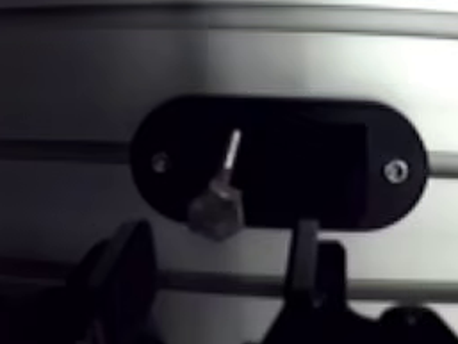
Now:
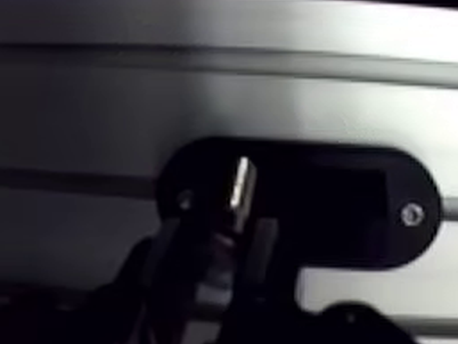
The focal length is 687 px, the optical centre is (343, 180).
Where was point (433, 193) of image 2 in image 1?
[419, 148]
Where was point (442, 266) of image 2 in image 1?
[431, 226]
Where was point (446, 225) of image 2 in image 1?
[433, 182]
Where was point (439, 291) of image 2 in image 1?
[428, 253]
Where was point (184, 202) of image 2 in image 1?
[158, 165]
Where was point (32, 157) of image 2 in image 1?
[7, 126]
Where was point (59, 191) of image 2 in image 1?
[35, 160]
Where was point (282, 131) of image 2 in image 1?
[260, 87]
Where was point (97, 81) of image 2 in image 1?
[69, 43]
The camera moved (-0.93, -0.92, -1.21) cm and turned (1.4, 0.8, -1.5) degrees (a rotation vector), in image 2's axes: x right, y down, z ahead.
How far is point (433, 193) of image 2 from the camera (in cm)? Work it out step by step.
Same point in image 1: (419, 148)
Lens distortion: small
With the camera's turn undone = (419, 148) rotated by (-1.4, -0.8, 1.5) degrees = (410, 167)
Shift in y = 167 - 193 = -26 px
Pixels from centre = 167 - 180 = -13 px
Depth = (focal length * move down - pixels from centre * move ahead) / shift = (687 * (-0.92) - (-13) * (-1.21)) / (-26) = (-632.04 - 15.73) / (-26) = -647.77 / (-26) = 24.9 cm
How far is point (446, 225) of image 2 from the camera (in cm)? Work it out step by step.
Same point in image 1: (433, 182)
Lens distortion: small
With the camera's turn undone = (433, 182) rotated by (-1.4, -0.8, 1.5) degrees = (423, 201)
Shift in y = 201 - 225 = -24 px
Pixels from centre = 201 - 180 = 21 px
Depth = (focal length * move down - pixels from centre * move ahead) / shift = (687 * (-0.92) - 21 * (-1.21)) / (-24) = (-632.04 - (-25.41)) / (-24) = -606.63 / (-24) = 25.3 cm
